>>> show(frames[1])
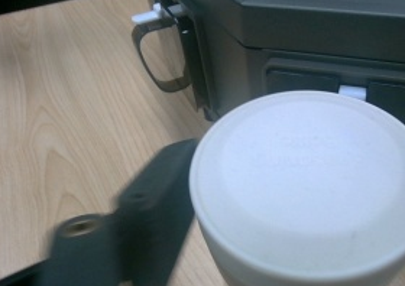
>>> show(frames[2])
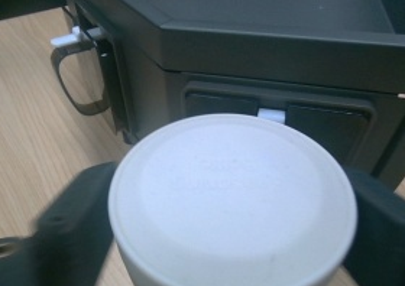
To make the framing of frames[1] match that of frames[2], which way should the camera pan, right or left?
right
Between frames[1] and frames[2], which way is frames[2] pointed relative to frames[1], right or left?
right
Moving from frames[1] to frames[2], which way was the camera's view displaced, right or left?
right
